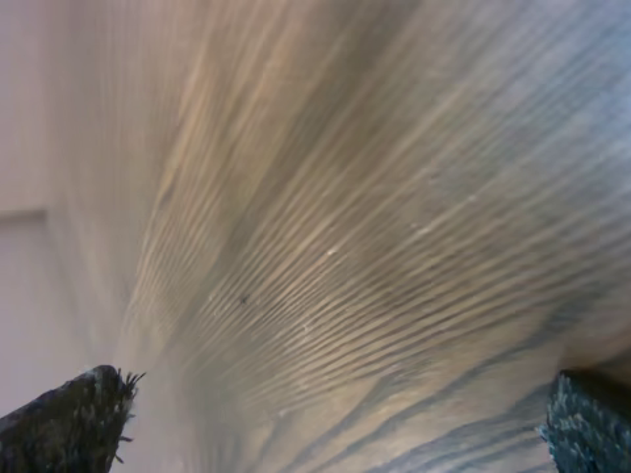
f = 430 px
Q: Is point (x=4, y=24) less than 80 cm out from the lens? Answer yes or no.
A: Yes
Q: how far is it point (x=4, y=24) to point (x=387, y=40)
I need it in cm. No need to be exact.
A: 60 cm
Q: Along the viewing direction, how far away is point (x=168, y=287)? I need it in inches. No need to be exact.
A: 13 in
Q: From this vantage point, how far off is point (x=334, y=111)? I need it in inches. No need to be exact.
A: 5 in
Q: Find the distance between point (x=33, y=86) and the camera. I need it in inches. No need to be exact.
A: 24 in
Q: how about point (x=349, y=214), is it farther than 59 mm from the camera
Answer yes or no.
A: Yes
